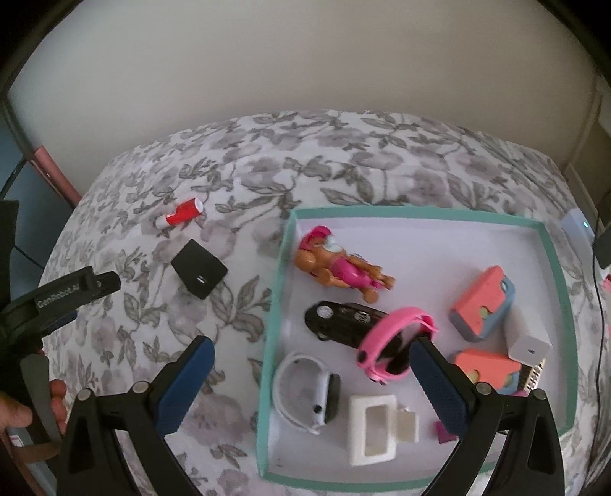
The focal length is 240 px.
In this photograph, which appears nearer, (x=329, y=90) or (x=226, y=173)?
(x=226, y=173)

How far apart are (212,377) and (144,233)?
241 millimetres

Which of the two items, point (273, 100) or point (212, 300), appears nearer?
point (212, 300)

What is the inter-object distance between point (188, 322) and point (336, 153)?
0.899ft

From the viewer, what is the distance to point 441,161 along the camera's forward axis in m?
0.257

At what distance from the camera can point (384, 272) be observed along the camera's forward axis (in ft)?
0.654

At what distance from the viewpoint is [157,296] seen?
232mm

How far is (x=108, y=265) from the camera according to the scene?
27.6cm

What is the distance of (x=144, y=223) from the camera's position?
28.7cm

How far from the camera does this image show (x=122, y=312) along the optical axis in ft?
0.757

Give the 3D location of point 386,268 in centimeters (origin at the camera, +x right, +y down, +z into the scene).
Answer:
(6.8, -0.1, 20.1)

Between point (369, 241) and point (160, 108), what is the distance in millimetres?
630

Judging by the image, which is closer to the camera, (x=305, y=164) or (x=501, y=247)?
(x=501, y=247)

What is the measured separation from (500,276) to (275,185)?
266 mm

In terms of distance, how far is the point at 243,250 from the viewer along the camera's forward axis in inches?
9.45

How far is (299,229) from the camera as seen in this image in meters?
0.224

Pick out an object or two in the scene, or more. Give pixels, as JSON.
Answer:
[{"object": "tray", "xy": [556, 301]}]

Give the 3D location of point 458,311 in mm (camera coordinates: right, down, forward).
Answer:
(115, 33, 154)
